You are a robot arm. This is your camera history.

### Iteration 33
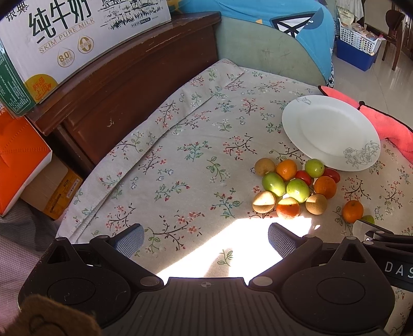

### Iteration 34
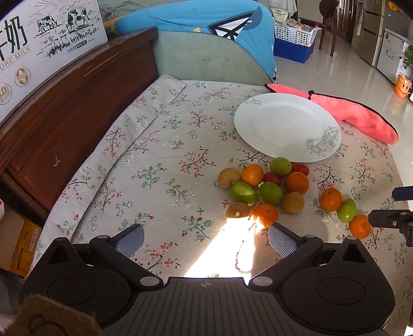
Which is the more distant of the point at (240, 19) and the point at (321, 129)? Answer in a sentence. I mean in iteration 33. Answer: Of the point at (240, 19) and the point at (321, 129), the more remote from the camera is the point at (240, 19).
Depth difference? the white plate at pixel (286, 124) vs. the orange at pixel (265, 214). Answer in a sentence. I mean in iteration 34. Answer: The depth of the white plate at pixel (286, 124) exceeds that of the orange at pixel (265, 214) by 12.3 centimeters.
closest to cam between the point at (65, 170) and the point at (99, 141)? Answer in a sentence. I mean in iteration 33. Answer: Comparing the point at (65, 170) and the point at (99, 141), the smaller distance from the camera belongs to the point at (99, 141).
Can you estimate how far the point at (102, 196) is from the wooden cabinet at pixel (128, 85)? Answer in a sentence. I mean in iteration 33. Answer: From the wooden cabinet at pixel (128, 85) to the point at (102, 196) it is 19.1 centimeters.
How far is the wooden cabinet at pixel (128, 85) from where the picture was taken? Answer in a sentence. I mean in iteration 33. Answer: The camera is separated from the wooden cabinet at pixel (128, 85) by 28.3 centimeters.
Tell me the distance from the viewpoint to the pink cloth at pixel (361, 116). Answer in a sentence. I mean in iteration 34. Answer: The camera sees the pink cloth at pixel (361, 116) at a depth of 30.6 centimeters.
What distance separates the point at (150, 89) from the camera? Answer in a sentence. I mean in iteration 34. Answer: The point at (150, 89) sits 40.2 centimeters from the camera.
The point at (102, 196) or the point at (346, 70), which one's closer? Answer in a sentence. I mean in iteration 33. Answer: Comparing the point at (346, 70) with the point at (102, 196), the nearer to the camera is the point at (102, 196).
